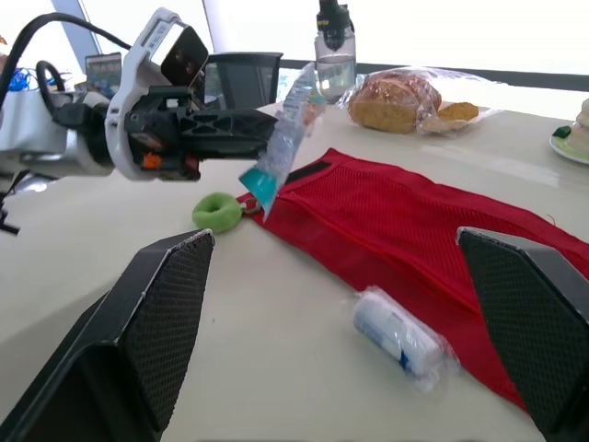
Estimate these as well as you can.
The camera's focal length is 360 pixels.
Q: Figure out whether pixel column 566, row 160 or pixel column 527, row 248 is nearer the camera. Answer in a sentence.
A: In the depth comparison of pixel column 527, row 248 and pixel column 566, row 160, the closer one is pixel column 527, row 248.
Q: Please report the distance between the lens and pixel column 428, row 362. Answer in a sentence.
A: The distance from the camera to pixel column 428, row 362 is 0.233 meters.
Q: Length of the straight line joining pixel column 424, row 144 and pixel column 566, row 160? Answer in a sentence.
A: The Euclidean distance from pixel column 424, row 144 to pixel column 566, row 160 measures 0.178 meters.
